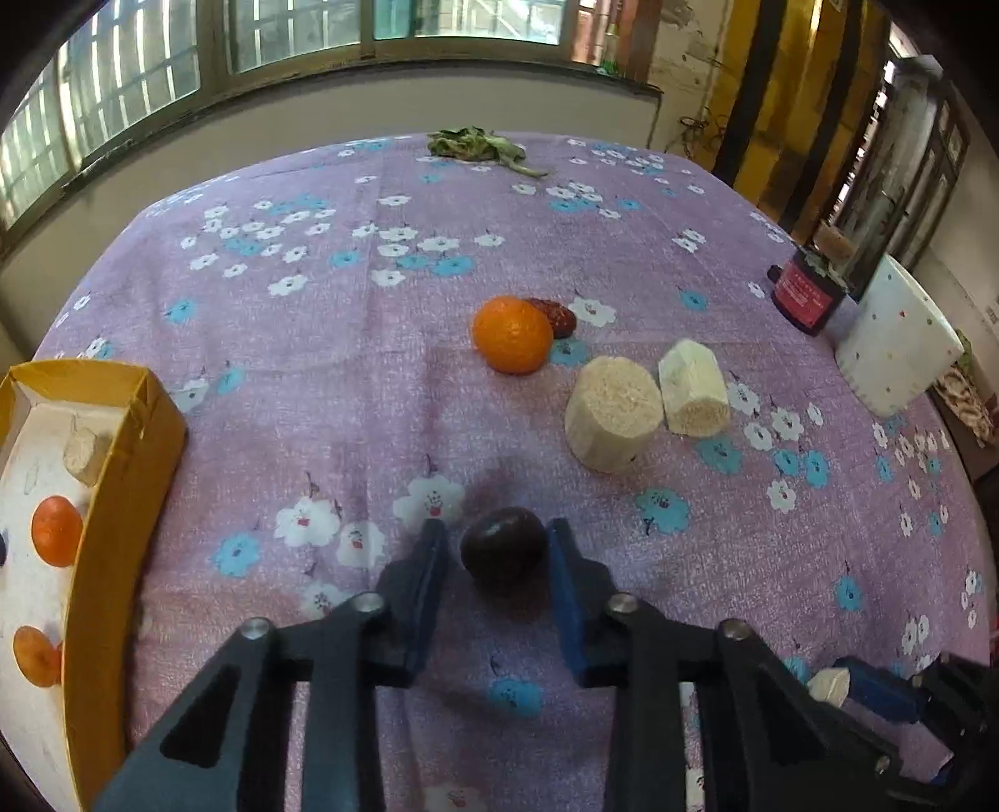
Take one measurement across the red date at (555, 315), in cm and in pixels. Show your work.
Physical size ≈ 2.3 cm
Edges: (543, 299), (571, 335)
Apparent size = √((571 - 543)² + (335 - 299)²) = 46 px
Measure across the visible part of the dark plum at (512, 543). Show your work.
Physical size ≈ 2.8 cm
Edges: (469, 574), (541, 523)
Apparent size = √((541 - 469)² + (574 - 523)²) = 88 px
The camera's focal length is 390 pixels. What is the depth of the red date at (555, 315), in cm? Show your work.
Depth = focal length · physical size / apparent size = 390 · 2.3 / 46 = 19.5 cm
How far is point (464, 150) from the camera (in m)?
0.335
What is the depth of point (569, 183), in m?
0.321
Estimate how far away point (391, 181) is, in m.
0.299
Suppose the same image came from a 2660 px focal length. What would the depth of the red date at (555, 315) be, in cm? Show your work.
Depth = focal length · physical size / apparent size = 2660 · 2.3 / 46 = 133.0 cm
